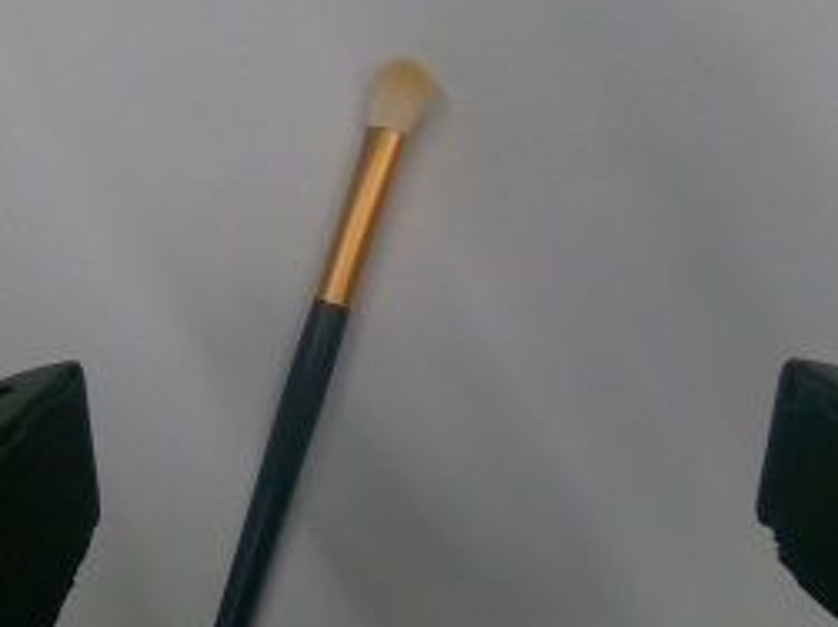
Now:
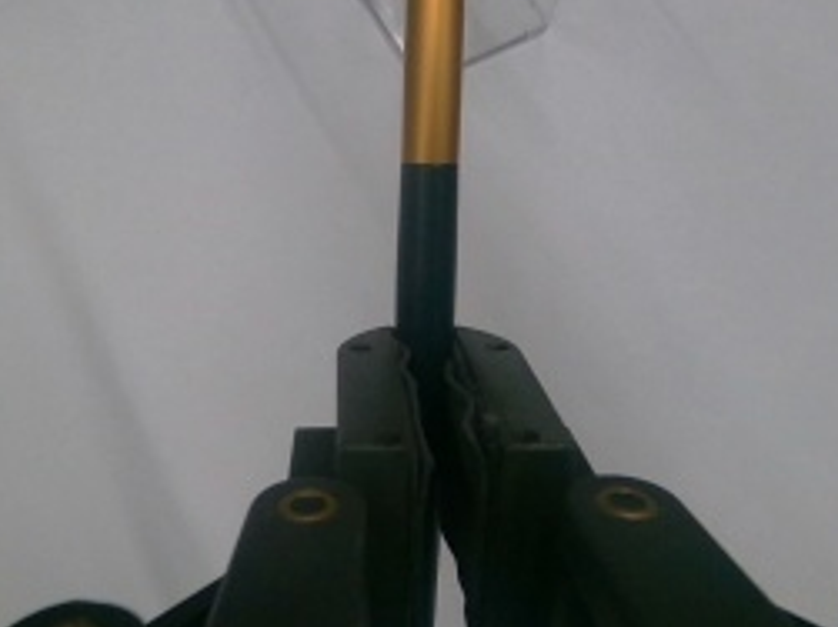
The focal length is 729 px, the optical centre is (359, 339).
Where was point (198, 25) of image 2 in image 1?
out of view
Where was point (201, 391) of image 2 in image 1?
[68, 99]
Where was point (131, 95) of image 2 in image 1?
out of view
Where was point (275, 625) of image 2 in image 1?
on the gripper
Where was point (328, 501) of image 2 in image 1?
on the gripper
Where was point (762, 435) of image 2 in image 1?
out of view
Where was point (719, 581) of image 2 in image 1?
on the gripper
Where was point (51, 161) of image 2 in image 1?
out of view
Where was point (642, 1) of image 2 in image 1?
out of view
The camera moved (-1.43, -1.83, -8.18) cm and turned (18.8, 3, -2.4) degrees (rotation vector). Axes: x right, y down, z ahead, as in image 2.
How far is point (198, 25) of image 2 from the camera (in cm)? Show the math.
Match in image 1: out of view, so can't triangulate
Depth ≈ 26.6 cm
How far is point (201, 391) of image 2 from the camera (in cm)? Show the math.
Match in image 1: (68, 99)
Lens distortion: small
Corrected for the turn = (68, 99) rotated by (-18.8, -3, 2.4) degrees = (45, 332)
Shift in x = 45 − 201 = -156 px
Pixels from centre = 45 − 359 = -314 px
Depth = (focal length × move right − pixels from centre × move ahead) / shift = (729 × (-1.43) − (-314) × (-8.18)) / (-156) = (-1042.47 − 2568.52) / (-156) = -3610.99 / (-156) = 23.1 cm
